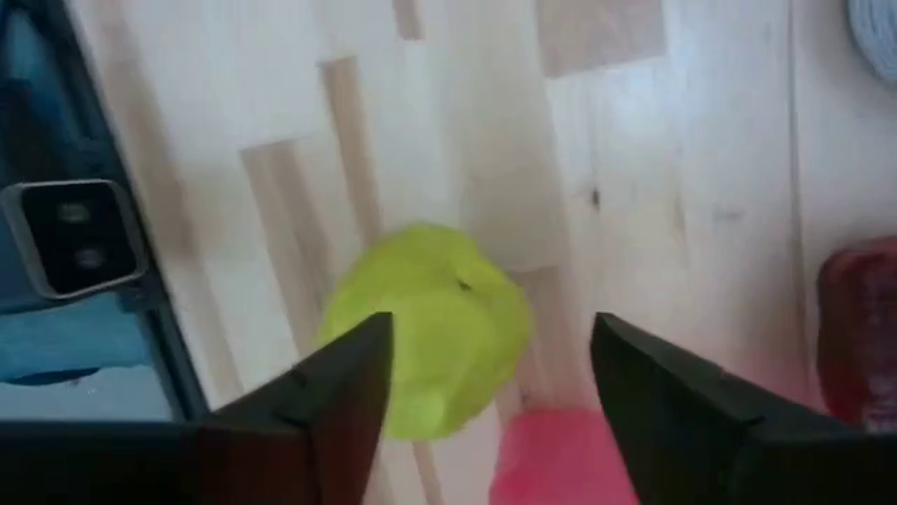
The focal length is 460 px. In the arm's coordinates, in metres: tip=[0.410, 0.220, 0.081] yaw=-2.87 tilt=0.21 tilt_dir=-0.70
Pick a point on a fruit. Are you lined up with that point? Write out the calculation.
Fruit: pixel (422, 330)
Spot straight below the gripper: (497, 281)
Gap right in the image ≈ -0.023 m
Gap up in the image ≈ -0.010 m
Image right, in the arm's axes = (cos(yaw), sin(yaw)) = (cos(-2.87), sin(-2.87)) = (-0.963, -0.268)
Image up, in the arm's axes = (-sin(yaw), cos(yaw)) = (0.268, -0.963)
Move = gap right × image right + gap up × image up = -0.023 × (-0.963, -0.268) + (-0.010) × (0.268, -0.963) = (0.019, 0.016) m
New position = tip + move = (0.410, 0.220) + (0.019, 0.016) = (0.429, 0.236) m
Length of the move = √(0.019² + 0.016²) = 0.025 m
Lined up (within 0.02 m)? 0.025 ≥ 0.02, so no
